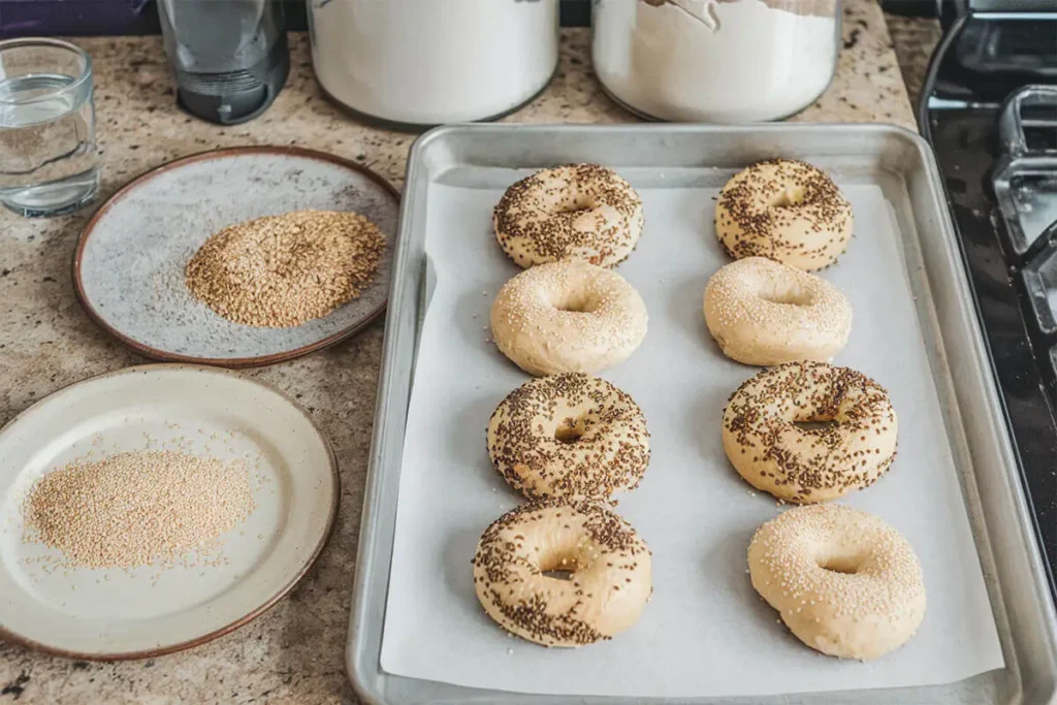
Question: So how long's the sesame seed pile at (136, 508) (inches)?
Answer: 4.6

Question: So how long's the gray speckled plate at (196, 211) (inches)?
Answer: 7.9

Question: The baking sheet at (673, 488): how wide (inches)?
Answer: 11.7

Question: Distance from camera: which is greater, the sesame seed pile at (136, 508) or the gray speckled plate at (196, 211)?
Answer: gray speckled plate

